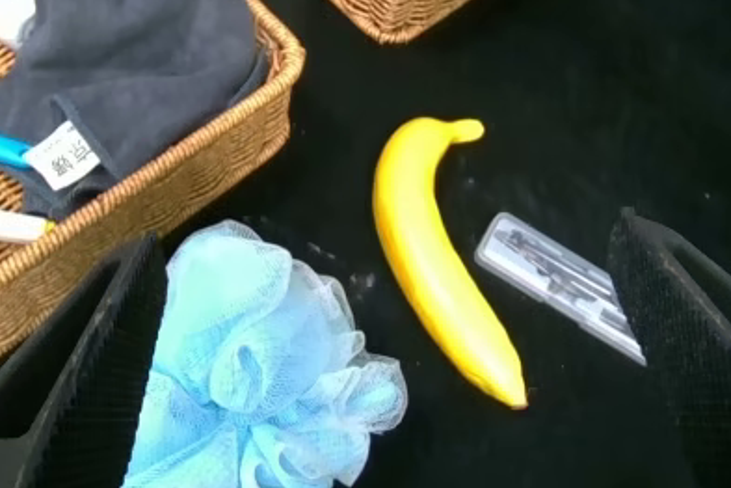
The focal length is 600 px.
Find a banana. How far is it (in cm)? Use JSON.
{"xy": [443, 293], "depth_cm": 32.5}
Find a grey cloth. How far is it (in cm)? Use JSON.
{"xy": [140, 58], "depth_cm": 32.2}
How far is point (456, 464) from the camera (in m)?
0.317
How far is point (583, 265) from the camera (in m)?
0.374
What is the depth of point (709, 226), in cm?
41.0
